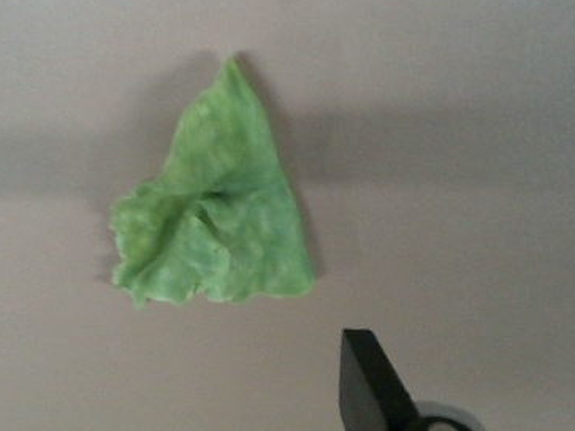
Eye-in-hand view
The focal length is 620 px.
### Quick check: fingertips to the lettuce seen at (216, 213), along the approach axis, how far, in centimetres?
11.6 centimetres

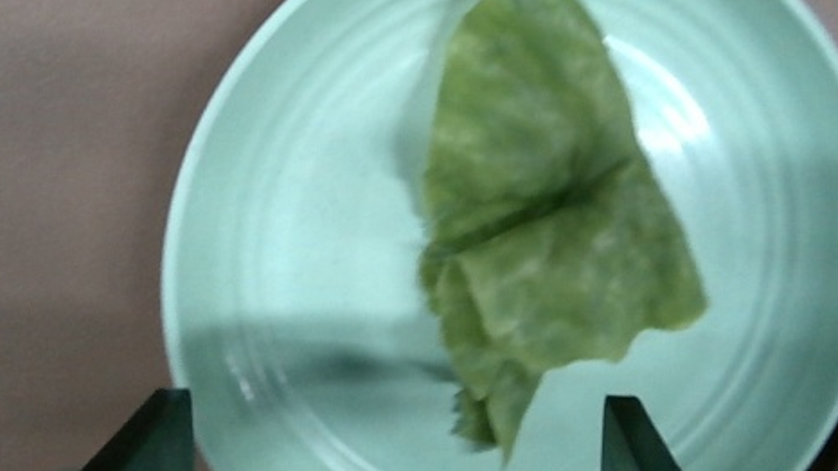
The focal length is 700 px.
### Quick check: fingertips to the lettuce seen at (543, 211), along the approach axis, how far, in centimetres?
3.0 centimetres

